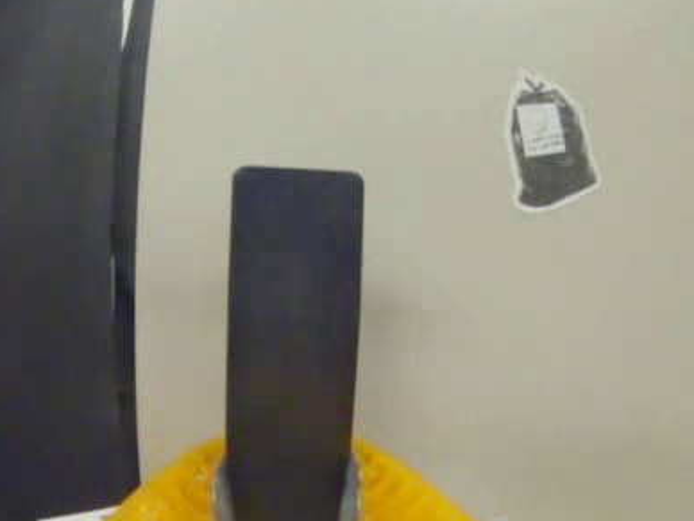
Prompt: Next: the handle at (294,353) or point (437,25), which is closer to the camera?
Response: handle at (294,353)

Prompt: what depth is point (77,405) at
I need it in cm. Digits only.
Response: 57.0

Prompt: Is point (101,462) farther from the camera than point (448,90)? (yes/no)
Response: Yes

